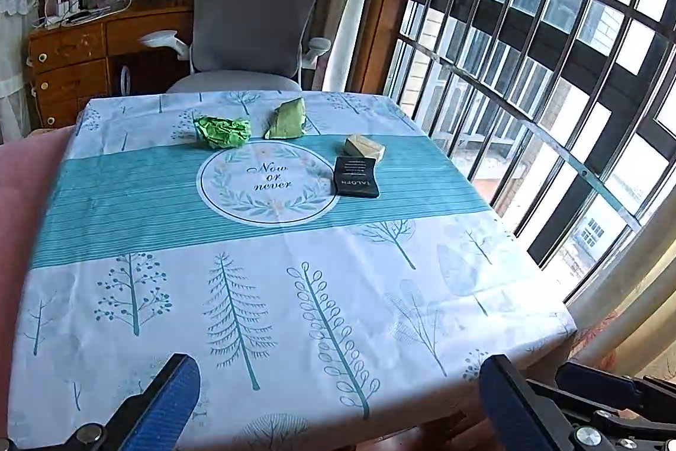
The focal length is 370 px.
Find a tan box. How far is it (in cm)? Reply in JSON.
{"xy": [364, 147], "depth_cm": 55.3}
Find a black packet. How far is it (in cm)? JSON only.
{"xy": [356, 176], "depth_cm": 51.2}
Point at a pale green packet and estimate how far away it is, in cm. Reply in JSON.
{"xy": [287, 119], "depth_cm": 57.9}
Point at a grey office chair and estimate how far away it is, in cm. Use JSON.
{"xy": [248, 18], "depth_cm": 107.0}
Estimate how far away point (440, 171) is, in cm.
59.6
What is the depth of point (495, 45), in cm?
80.1
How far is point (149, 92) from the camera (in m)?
1.356
